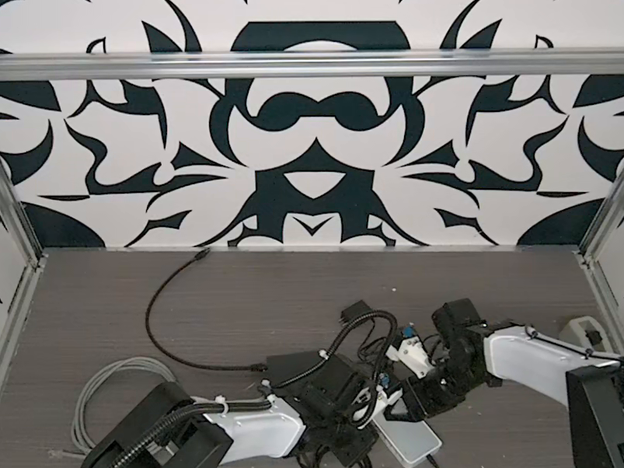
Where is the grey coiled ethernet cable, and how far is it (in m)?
(93, 382), 1.016 m
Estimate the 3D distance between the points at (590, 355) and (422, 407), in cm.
31.6
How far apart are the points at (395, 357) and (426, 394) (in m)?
0.09
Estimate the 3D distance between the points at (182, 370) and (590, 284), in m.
0.86
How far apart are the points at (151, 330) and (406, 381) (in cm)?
49.7
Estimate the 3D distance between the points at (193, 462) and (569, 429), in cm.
36.5
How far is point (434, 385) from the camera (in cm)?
87.6
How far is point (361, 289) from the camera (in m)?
1.19
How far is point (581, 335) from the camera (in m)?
1.05
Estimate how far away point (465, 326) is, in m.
0.84
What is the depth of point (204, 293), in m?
1.19
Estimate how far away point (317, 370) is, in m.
0.79
